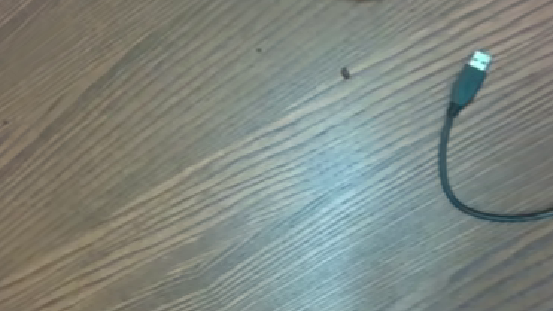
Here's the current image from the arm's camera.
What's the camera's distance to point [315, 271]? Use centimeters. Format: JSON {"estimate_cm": 35.7}
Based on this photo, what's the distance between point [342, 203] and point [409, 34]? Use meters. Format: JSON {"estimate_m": 0.134}
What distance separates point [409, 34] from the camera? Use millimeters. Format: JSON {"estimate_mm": 366}
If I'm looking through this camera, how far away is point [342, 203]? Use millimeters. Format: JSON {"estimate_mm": 360}
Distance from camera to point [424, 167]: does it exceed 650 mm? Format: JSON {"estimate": false}
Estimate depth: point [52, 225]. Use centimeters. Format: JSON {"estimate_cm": 41.6}
